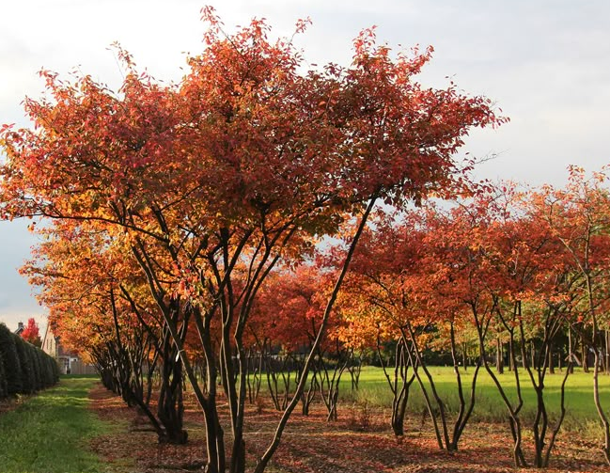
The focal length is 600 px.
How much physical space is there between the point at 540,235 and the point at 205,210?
6920 millimetres

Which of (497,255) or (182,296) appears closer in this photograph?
(182,296)

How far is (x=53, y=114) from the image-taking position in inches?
304

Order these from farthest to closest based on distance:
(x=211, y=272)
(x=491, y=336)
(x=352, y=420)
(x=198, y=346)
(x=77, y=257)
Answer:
(x=491, y=336) → (x=198, y=346) → (x=352, y=420) → (x=77, y=257) → (x=211, y=272)

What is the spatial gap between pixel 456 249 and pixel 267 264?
8104 millimetres

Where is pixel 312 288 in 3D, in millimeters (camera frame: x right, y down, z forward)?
(283, 1942, 22618)

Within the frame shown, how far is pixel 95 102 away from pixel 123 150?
3.07 feet

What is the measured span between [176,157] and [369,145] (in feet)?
8.08

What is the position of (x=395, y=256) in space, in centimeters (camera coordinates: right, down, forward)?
(208, 45, 1385)

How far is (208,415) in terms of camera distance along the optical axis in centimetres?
825

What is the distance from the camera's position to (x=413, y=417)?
21918 millimetres

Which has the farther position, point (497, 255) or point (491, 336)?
point (491, 336)

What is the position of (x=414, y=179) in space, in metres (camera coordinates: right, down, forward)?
(1.34, -0.71, 7.43)

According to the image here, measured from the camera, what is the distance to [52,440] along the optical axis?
1360cm

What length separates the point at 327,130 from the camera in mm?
7119

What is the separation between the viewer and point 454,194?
29.0 feet

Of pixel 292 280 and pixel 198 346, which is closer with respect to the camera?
pixel 292 280

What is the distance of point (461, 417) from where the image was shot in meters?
13.9

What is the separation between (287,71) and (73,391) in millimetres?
37464

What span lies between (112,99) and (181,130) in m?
0.98

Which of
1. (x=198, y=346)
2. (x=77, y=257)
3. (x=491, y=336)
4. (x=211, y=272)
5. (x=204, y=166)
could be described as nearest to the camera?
(x=204, y=166)

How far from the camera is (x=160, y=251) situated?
37.5 ft

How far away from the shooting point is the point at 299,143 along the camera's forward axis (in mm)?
7370
